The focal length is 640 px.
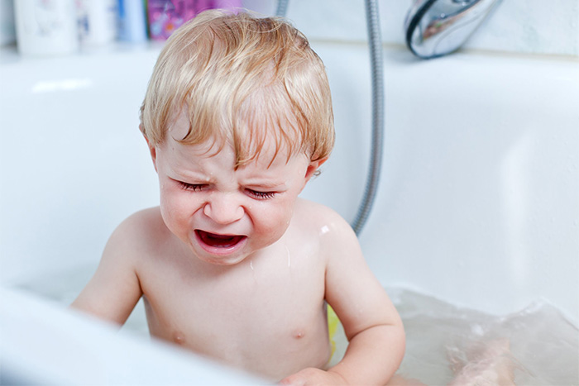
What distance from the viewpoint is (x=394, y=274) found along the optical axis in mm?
1077

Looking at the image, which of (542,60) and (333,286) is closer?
(333,286)

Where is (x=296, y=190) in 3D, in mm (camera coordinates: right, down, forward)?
(7, -2, 649)

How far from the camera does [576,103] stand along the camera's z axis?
885 mm

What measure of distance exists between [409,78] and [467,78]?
102 mm

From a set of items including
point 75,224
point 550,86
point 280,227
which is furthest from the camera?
point 75,224

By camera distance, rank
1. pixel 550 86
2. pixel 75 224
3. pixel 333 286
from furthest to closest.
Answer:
pixel 75 224 > pixel 550 86 > pixel 333 286

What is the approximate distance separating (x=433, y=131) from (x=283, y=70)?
19.0 inches

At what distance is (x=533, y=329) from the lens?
2.87 feet

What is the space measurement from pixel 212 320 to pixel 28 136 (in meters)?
0.53

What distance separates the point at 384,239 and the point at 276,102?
22.0 inches

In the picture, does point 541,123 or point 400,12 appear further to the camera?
point 400,12

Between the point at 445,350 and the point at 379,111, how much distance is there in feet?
1.24

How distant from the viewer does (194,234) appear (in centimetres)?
64

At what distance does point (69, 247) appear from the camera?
1.12m

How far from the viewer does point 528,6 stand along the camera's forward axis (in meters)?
1.01

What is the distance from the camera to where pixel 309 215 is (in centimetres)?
79

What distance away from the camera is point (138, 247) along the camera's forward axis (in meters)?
0.77

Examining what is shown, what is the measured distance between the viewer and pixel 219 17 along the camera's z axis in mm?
685

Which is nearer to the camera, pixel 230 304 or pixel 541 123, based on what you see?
pixel 230 304

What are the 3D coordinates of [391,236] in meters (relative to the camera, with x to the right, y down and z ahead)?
(0.17, 0.07, 1.09)

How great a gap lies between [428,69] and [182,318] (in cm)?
58

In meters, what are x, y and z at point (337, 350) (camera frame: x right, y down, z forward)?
(0.07, 0.23, 0.93)
